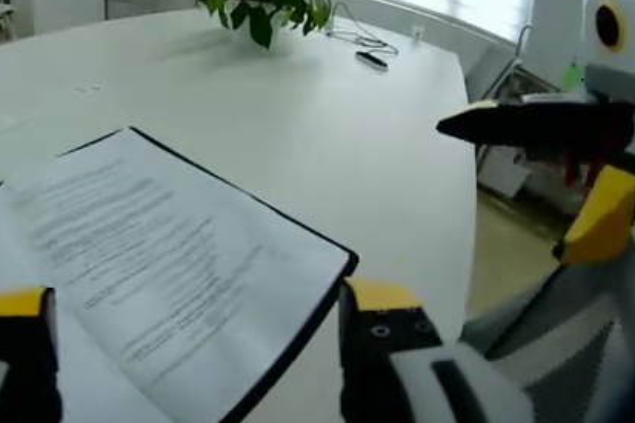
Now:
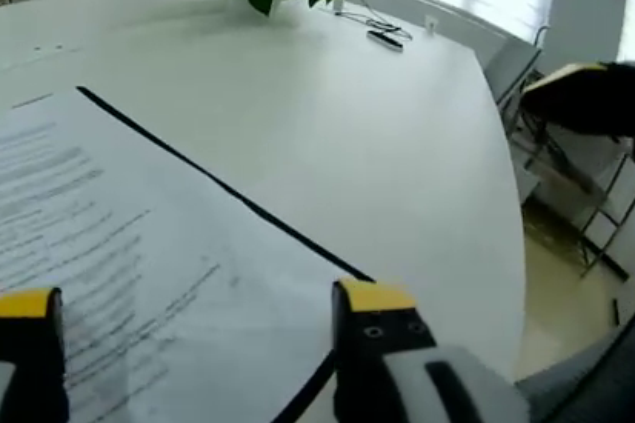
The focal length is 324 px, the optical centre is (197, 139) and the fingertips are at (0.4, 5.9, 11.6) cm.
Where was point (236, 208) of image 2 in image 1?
[267, 213]
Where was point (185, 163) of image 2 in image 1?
[226, 184]
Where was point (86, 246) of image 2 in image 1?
[178, 242]
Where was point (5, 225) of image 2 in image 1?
[117, 235]
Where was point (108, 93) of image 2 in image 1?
[152, 129]
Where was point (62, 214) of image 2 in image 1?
[154, 224]
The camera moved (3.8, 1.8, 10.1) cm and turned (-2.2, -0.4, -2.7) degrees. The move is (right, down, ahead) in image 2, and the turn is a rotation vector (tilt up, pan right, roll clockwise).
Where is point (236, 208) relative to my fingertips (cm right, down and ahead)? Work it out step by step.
Match in image 1: (267, 213)
Lens distortion: small
With the camera's turn undone = (267, 213) rotated by (2.2, 0.4, 2.7) degrees = (266, 203)
Disparity in x = 266 - 236 = 30 px
Pixels from centre = 266 - 197 = 69 px
Depth = (focal length * move right - pixels from centre * move ahead) / disparity = (324 * 3.8 - 69 * 10.1) / 30 = (1231.2 - 696.9) / 30 = 534.3 / 30 = 17.8 cm
Right of the camera = (x - centre x) * depth / focal length = (236 - 197) * 17.8 / 324 = 2.1 cm
Down from the camera = (y - centre y) * depth / focal length = (208 - 139) * 17.8 / 324 = 3.8 cm
From the fingertips = (right, down, depth) - fingertips = (2.1, 3.8, 17.8) - (0.4, 5.9, 11.6) = (1.7, -2.1, 6.2) cm
Would the fingertips close on that exact spot? no
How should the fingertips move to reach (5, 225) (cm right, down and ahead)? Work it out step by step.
Match in image 1: (117, 235)
Lens distortion: too large to triangulate
Estimated depth: about 15.1 cm
Right of the camera: about -10.6 cm
Down from the camera: about 4.7 cm
From the fingertips = (right, down, depth) - fingertips = (-10.6, 4.7, 15.1) - (0.4, 5.9, 11.6) = (-11.0, -1.2, 3.5) cm
Would the fingertips close on that exact spot? no
